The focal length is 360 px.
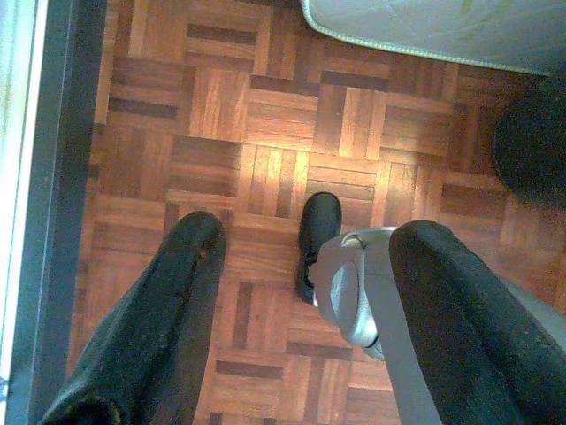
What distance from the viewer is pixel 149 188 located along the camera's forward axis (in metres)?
0.649

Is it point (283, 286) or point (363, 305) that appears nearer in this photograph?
point (363, 305)

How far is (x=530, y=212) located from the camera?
2.163 ft

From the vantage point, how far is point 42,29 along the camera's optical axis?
51.2cm

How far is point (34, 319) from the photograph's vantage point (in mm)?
557

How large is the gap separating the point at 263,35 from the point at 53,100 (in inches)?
14.22

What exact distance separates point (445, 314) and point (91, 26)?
72.4 centimetres

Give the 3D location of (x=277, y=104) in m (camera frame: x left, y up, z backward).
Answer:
(0.009, 0.192, -0.644)

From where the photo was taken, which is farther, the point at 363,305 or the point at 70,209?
the point at 70,209

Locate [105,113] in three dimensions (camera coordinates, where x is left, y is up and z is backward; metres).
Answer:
(0.317, 0.176, -0.643)

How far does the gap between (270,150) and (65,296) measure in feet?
1.439

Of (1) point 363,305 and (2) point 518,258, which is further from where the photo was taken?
(2) point 518,258

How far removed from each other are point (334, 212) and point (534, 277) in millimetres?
405

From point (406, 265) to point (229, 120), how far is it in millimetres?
591

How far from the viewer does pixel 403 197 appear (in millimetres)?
652

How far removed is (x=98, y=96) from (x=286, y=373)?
612mm

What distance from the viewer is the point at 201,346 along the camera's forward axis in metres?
0.077

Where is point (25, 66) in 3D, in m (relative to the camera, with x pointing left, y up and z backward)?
(0.365, 0.206, -0.509)

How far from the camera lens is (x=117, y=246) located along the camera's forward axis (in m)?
0.651

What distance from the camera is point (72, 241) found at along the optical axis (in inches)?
24.66

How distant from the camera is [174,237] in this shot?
3.36 inches
